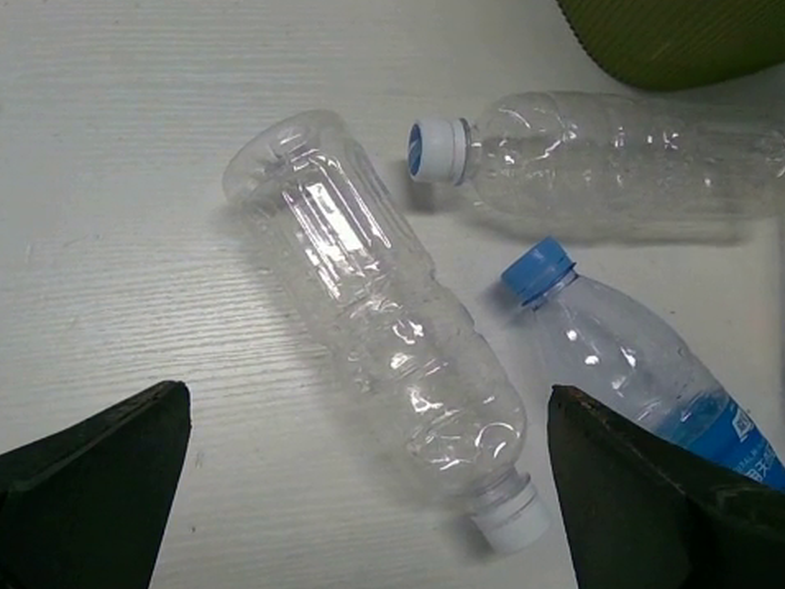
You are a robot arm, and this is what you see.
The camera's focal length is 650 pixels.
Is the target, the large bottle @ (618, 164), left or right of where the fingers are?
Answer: Right
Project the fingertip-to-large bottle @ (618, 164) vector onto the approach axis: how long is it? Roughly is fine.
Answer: About 19 cm
